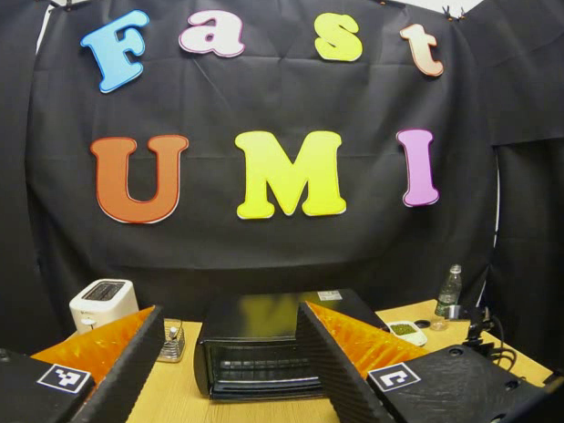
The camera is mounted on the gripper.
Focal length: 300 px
Q1. Which of these two is further from the camera: the white toaster at (104, 301), the spot at (225, 211)?
A1. Of the white toaster at (104, 301) and the spot at (225, 211), the camera is farther from the spot at (225, 211).

Q2. Which one is deeper in the image, the spot at (145, 252) or the spot at (470, 179)?
A2. Seen from the camera, of the spot at (470, 179) and the spot at (145, 252) the further one is the spot at (470, 179).

Q3. Camera distance of the spot at (363, 215)? (in inches)
A3. Relative to the camera, the spot at (363, 215) sits at a depth of 33.2 in.

Q4. Tell me how far it is between the white toaster at (104, 301) and the spot at (470, 179). (in inches)
A4. A straight line from the white toaster at (104, 301) to the spot at (470, 179) would be 46.0 in long.

Q5. Estimate how far from the lens the spot at (101, 14) is. (in inches)
A5. The camera sees the spot at (101, 14) at a depth of 26.0 in.

Q6. I want to know how far the spot at (21, 135) is from the camera. (in inches)
A6. The distance between the camera and the spot at (21, 135) comes out to 22.7 in.

Q7. Estimate how far from the lens the spot at (336, 22) is. (in inches)
A7. The camera is separated from the spot at (336, 22) by 32.5 in.

